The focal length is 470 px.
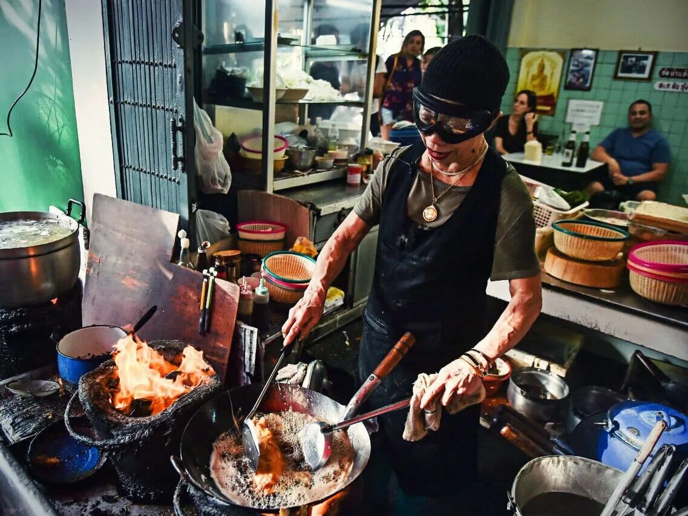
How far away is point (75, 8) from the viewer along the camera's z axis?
3289 mm

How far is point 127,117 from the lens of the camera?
3268 millimetres

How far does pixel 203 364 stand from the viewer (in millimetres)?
2197

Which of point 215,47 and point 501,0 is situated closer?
point 215,47

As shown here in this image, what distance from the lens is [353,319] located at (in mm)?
4473

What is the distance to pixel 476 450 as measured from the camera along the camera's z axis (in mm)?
2047

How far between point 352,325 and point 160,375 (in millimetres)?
2499

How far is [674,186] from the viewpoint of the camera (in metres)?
6.14

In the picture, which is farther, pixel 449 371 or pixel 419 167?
pixel 419 167

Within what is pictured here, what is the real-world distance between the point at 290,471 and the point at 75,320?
2.09 metres

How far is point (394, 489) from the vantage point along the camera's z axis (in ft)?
7.95

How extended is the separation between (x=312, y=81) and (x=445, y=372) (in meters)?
3.49

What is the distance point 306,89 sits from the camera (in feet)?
13.0

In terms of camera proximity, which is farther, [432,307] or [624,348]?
[624,348]

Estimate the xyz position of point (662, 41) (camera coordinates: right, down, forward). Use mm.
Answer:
(3981, -2709, 5910)

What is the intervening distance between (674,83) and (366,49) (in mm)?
4139

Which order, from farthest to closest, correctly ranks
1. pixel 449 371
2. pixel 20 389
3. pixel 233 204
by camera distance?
pixel 233 204 > pixel 20 389 > pixel 449 371

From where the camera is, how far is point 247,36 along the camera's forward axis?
13.1ft

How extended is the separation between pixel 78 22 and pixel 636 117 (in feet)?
20.3

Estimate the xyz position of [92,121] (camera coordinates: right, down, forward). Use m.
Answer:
(-1.86, -1.01, 3.50)

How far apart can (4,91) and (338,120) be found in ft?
9.38

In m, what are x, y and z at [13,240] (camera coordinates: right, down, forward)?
(-1.95, -0.10, 2.79)

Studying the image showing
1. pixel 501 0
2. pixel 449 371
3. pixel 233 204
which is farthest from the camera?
pixel 501 0
